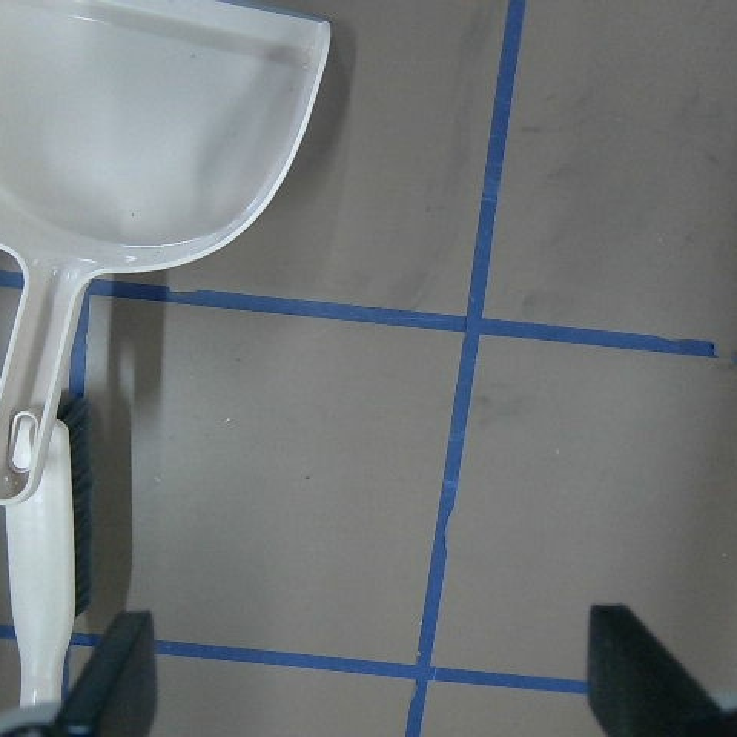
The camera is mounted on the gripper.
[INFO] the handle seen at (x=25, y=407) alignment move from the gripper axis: 0.165 m to the left and 0.018 m up.
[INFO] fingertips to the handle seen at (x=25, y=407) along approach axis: 0.215 m.
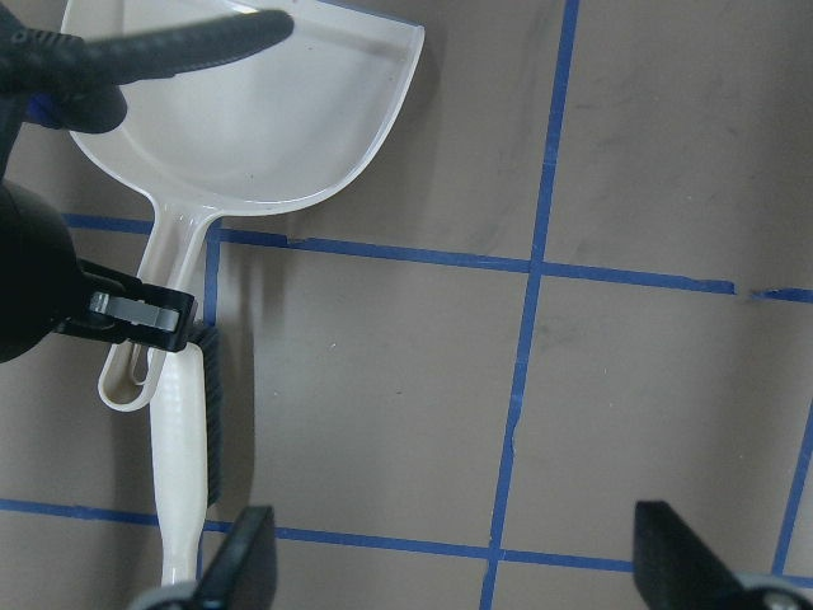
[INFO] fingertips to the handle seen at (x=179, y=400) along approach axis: 0.247 m.
